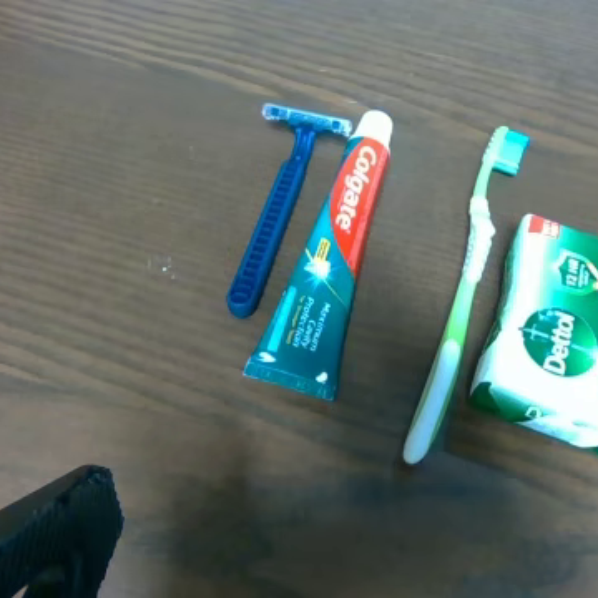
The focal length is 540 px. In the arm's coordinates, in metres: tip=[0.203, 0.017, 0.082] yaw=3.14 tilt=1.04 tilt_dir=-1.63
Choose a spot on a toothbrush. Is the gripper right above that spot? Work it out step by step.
Toothbrush: at (507, 147)
Going straight down, the gripper lands at: (324, 564)
Gap right in the picture ≈ 0.085 m
Gap up in the picture ≈ 0.195 m
Picture right, in the arm's axes = (cos(yaw), sin(yaw)) = (cos(3.14), sin(3.14)) = (-1.000, 0.002)
Picture up, in the arm's axes = (-sin(yaw), cos(yaw)) = (-0.002, -1.000)
Move = gap right × picture right + gap up × picture up = 0.085 × (-1.000, 0.002) + 0.195 × (-0.002, -1.000) = (-0.085, -0.195) m
Goal = tip + move = (0.203, 0.017) + (-0.085, -0.195) = (0.118, -0.178) m
Length of the move = √((-0.085)² + (-0.195)²) = 0.213 m
Lined up (within 0.02 m)? 0.213 ≥ 0.02, so no
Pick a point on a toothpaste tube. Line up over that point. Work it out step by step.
Toothpaste tube: at (296, 359)
Going straight down, the gripper lands at: (324, 564)
Gap right in the picture ≈ -0.014 m
Gap up in the picture ≈ 0.069 m
Picture right, in the arm's axes = (cos(yaw), sin(yaw)) = (cos(3.14), sin(3.14)) = (-1.000, 0.002)
Picture up, in the arm's axes = (-sin(yaw), cos(yaw)) = (-0.002, -1.000)
Move = gap right × picture right + gap up × picture up = -0.014 × (-1.000, 0.002) + 0.069 × (-0.002, -1.000) = (0.014, -0.069) m
Goal = tip + move = (0.203, 0.017) + (0.014, -0.069) = (0.217, -0.052) m
Length of the move = √(0.014² + (-0.069)²) = 0.070 m
Lined up already (within 0.02 m)? 0.070 ≥ 0.02, so no
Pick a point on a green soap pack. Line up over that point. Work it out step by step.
Green soap pack: at (558, 372)
Going straight down, the gripper lands at: (324, 564)
Gap right in the picture ≈ 0.077 m
Gap up in the picture ≈ 0.058 m
Picture right, in the arm's axes = (cos(yaw), sin(yaw)) = (cos(3.14), sin(3.14)) = (-1.000, 0.002)
Picture up, in the arm's axes = (-sin(yaw), cos(yaw)) = (-0.002, -1.000)
Move = gap right × picture right + gap up × picture up = 0.077 × (-1.000, 0.002) + 0.058 × (-0.002, -1.000) = (-0.077, -0.058) m
Goal = tip + move = (0.203, 0.017) + (-0.077, -0.058) = (0.126, -0.041) m
Length of the move = √((-0.077)² + (-0.058)²) = 0.096 m
Lined up already (within 0.02 m)? 0.096 ≥ 0.02, so no
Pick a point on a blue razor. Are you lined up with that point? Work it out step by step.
Blue razor: at (311, 123)
Going straight down, the gripper lands at: (324, 564)
Gap right in the picture ≈ -0.016 m
Gap up in the picture ≈ 0.199 m
Picture right, in the arm's axes = (cos(yaw), sin(yaw)) = (cos(3.14), sin(3.14)) = (-1.000, 0.002)
Picture up, in the arm's axes = (-sin(yaw), cos(yaw)) = (-0.002, -1.000)
Move = gap right × picture right + gap up × picture up = -0.016 × (-1.000, 0.002) + 0.199 × (-0.002, -1.000) = (0.016, -0.199) m
Goal = tip + move = (0.203, 0.017) + (0.016, -0.199) = (0.219, -0.182) m
Length of the move = √(0.016² + (-0.199)²) = 0.200 m
Lined up (within 0.02 m)? 0.200 ≥ 0.02, so no
